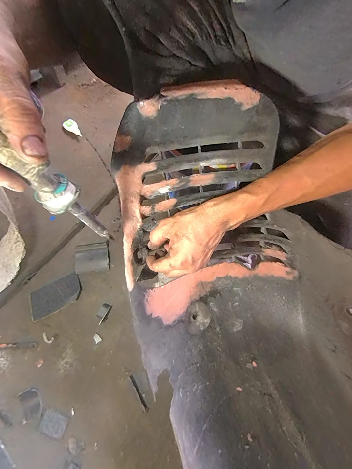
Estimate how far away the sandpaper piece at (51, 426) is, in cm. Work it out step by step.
Opposite edges: (58, 411), (47, 436)
Physical size ≈ 5.6 cm
Size in pixels = √((58 − 47)² + (436 − 411)²) = 27 px
Focal length ≈ 200 px
Distance from the camera = focal length × physical size / size in pixels = 200 × 5.6 / 27 = 41.5 cm
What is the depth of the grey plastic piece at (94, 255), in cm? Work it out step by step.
Opposite edges: (74, 257), (109, 257)
Physical size ≈ 8.6 cm
Size in pixels = 109 − 74 = 35 px
Distance from the camera = focal length × physical size / size in pixels = 200 × 8.6 / 35 = 49.1 cm
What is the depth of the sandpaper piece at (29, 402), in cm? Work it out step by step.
Opposite edges: (29, 388), (39, 417)
Physical size ≈ 6.4 cm
Size in pixels = √((39 − 29)² + (417 − 388)²) = 31 px
Distance from the camera = focal length × physical size / size in pixels = 200 × 6.4 / 31 = 41.3 cm
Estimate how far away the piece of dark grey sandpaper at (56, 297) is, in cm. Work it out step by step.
Opposite edges: (30, 309), (81, 285)
Physical size ≈ 13.0 cm
Size in pixels = √((81 − 30)² + (309 − 285)²) = 56 px
Distance from the camera = focal length × physical size / size in pixels = 200 × 13.0 / 56 = 46.4 cm
